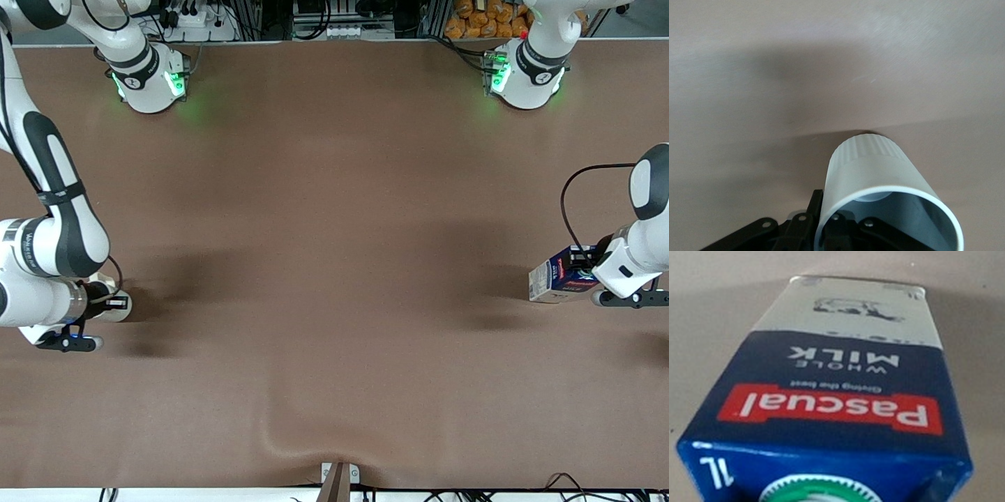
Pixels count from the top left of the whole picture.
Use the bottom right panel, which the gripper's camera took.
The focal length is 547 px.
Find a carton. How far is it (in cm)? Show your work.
Location: (829, 418)
Endpoints: (691, 474), (971, 470)
Size in the image = √((971 - 691)² + (474 - 470)²) = 280 px
True size ≈ 6.2 cm
Distance from the camera = focal length · true size / size in the image = 547 · 6.2 / 280 = 12.1 cm
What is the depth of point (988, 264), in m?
0.29
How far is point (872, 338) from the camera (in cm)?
18.9
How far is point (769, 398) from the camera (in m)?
0.14
